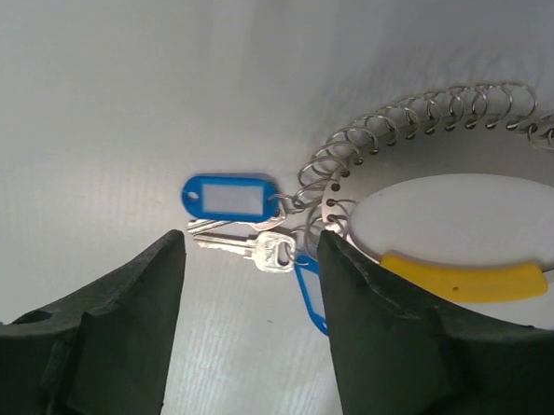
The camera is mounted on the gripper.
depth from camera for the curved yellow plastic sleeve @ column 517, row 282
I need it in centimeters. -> 19.1 cm.
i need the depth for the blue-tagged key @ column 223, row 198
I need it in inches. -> 7.9 in.
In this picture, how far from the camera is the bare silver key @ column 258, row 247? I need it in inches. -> 8.2 in.
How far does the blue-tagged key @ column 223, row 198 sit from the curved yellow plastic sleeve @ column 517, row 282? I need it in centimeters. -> 14.7 cm.
